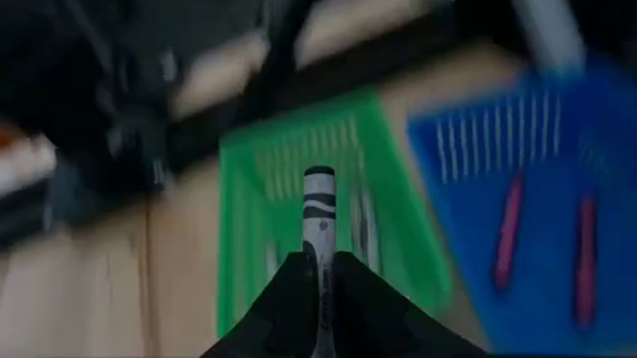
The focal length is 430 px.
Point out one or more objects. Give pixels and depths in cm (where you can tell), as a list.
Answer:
- silver-grey crayon (320,209)
- blue tray (546,209): 25.6 cm

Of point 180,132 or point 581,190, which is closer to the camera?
point 581,190

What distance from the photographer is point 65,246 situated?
0.35 metres

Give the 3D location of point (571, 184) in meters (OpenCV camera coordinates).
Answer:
(0.149, 0.004, 0.262)

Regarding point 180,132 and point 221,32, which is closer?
point 180,132

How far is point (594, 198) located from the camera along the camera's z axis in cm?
25.2

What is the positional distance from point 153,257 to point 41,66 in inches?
6.15

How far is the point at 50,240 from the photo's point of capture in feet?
1.20

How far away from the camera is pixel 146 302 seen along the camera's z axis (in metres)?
0.29

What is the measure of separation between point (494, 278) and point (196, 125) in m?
0.27

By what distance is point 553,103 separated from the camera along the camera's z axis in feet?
0.85

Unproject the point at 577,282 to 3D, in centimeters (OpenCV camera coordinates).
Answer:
(13.0, 5.2, 22.1)

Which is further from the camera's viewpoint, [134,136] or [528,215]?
[134,136]

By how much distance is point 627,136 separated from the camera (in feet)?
0.79

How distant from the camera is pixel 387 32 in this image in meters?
0.40

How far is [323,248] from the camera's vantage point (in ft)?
0.34

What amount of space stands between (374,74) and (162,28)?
2433 mm

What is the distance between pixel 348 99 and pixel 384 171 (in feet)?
0.34
